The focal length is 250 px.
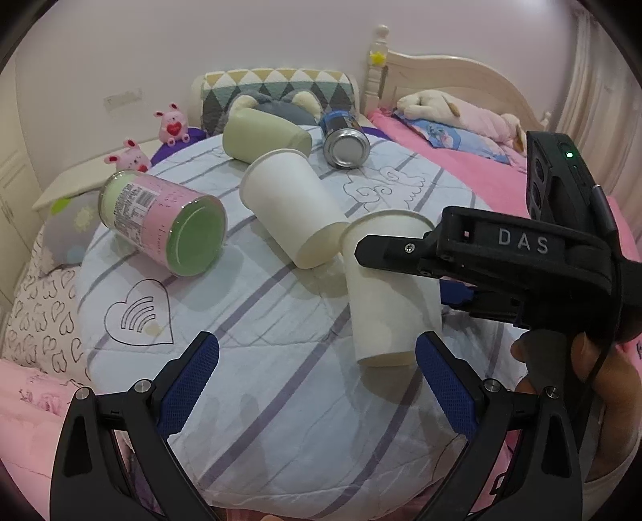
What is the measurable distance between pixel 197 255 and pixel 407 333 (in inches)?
5.94

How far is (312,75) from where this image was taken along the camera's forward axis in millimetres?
853

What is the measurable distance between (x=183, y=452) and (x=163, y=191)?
0.574 ft

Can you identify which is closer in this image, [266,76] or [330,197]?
[330,197]

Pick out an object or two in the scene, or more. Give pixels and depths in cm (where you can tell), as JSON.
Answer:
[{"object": "clear cylindrical jar", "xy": [160, 220]}, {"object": "blue-labelled metal tin", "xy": [345, 138], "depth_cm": 28.9}, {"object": "pink bed", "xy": [461, 168], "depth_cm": 75.6}, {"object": "pale green matte canister", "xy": [264, 134], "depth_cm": 26.7}, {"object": "pale blue quilted cloth", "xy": [281, 420], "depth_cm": 11.9}]

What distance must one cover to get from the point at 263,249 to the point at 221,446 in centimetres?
15.5

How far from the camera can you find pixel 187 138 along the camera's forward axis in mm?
709

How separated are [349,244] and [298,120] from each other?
32.81 inches

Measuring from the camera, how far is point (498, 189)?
0.703m

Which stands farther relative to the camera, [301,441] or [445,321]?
[445,321]

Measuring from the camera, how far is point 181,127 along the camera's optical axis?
26.79 inches

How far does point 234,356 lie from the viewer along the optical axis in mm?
142

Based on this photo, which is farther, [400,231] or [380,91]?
[380,91]

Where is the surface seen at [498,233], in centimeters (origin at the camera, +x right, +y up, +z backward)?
(6.5, 1.1, -7.0)

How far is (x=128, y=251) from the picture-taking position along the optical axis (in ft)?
0.617

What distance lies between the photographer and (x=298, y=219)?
169 millimetres

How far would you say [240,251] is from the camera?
20.3 cm

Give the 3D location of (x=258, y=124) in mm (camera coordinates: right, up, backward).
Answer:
(-71, 173, -266)
